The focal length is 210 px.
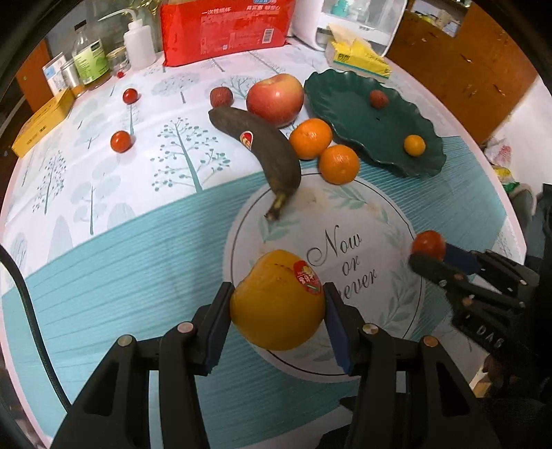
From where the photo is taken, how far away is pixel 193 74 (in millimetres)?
275

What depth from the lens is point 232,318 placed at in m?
0.104

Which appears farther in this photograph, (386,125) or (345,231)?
(386,125)

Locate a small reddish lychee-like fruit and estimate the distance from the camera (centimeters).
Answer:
(220, 96), 21.8 centimeters

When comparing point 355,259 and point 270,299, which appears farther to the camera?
point 355,259

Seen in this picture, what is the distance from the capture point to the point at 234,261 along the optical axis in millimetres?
170

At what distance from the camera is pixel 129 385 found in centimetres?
4.3

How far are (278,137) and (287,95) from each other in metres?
0.054

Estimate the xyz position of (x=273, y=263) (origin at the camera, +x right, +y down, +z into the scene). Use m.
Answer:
(-0.001, 0.014, 0.104)

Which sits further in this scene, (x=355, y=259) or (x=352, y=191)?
(x=352, y=191)

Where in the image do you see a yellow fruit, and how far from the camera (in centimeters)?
(276, 300), 9.3 centimeters

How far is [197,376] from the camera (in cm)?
13.2

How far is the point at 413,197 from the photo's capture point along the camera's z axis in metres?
0.224

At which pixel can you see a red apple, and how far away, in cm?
[275, 99], 18.7 cm

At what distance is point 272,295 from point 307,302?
17mm

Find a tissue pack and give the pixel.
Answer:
[358,57]

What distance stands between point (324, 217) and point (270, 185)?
0.059 metres

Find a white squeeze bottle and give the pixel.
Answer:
(137, 45)

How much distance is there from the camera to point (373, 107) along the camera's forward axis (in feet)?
0.908

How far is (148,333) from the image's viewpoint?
0.452ft

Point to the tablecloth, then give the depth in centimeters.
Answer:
[137, 262], 15.8 centimeters

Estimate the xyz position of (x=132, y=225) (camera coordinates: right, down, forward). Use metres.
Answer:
(-0.136, -0.009, 0.169)

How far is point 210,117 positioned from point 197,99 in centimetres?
7.6
